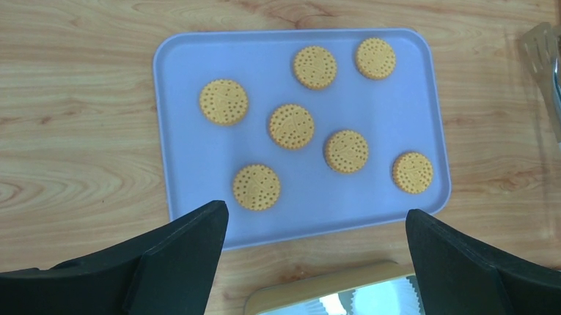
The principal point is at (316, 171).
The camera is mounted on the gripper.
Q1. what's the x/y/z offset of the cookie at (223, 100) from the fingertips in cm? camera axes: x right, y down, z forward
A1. -9.5, -9.1, 17.5

